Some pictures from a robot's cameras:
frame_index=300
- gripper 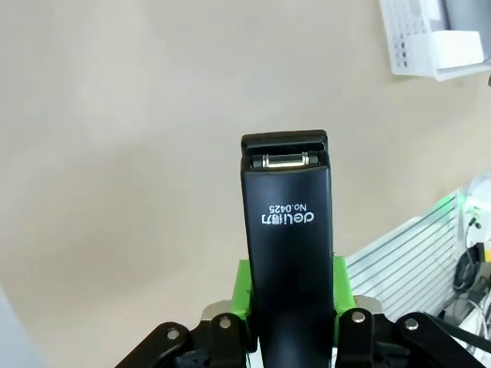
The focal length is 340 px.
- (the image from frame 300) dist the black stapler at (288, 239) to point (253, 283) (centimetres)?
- 2.0 centimetres
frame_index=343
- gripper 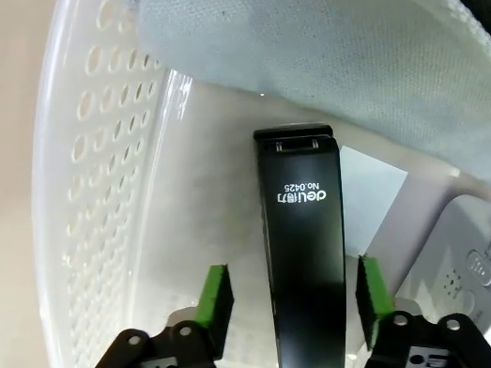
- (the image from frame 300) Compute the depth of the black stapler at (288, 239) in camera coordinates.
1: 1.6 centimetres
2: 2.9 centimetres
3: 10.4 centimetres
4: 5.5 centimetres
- 3
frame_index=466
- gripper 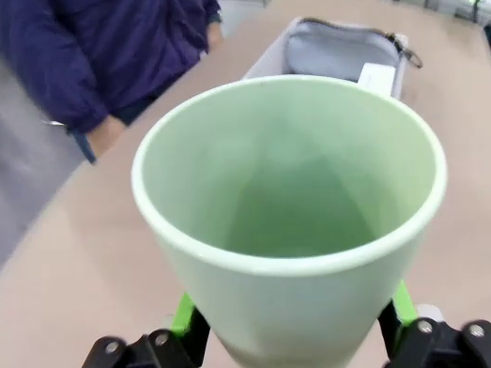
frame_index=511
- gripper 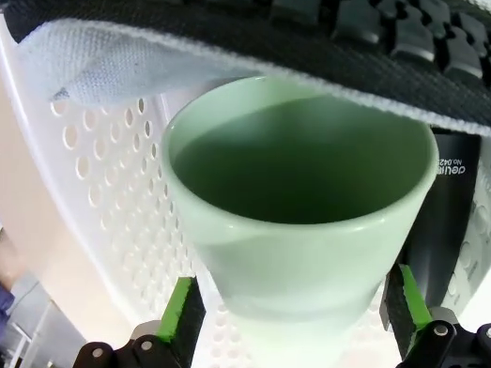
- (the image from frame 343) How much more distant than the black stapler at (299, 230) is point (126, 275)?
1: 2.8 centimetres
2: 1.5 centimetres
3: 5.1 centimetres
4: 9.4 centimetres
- 3
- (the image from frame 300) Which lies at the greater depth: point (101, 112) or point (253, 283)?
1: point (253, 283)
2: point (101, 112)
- 2
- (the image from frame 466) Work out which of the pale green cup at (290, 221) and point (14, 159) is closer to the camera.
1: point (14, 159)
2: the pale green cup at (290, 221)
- 2
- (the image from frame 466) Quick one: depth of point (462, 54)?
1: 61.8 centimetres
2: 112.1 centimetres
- 1
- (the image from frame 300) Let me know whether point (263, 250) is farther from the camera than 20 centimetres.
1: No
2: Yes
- 1
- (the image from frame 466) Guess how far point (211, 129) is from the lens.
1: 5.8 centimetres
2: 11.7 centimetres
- 2
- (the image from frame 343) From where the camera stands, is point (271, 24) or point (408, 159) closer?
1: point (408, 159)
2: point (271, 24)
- 2
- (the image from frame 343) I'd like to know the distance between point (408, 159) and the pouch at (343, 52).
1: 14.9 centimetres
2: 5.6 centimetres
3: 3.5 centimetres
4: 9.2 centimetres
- 4
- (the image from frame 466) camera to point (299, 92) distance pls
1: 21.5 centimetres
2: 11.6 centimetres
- 2
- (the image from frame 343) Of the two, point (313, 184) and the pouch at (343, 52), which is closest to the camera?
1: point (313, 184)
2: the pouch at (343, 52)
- 2
